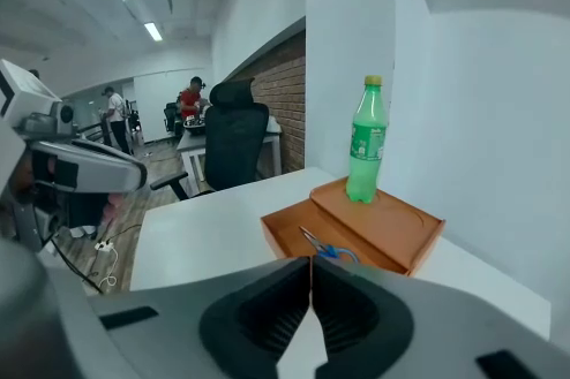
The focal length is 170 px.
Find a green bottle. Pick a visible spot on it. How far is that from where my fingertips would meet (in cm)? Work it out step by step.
Where the fingertips would meet: pixel (299, 254), depth ≈ 10.7 cm
Green bottle: pixel (369, 121), depth ≈ 27.2 cm
Ahead = object depth - fingertip depth = 27.2 - 10.7 = 16.5 cm
Right of the fingertips ≈ 10.6 cm
Down from the fingertips ≈ -13.8 cm
Straight-line distance = √(ahead² + right² + down²) = √(16.5² + 10.6² + (-13.8)²) = 24.0 cm
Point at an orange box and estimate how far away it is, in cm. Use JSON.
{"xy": [389, 234], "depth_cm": 26.0}
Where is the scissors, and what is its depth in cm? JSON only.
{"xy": [328, 250], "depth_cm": 29.8}
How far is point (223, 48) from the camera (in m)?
2.262
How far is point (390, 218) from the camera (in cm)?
29.4
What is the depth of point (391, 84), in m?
0.359
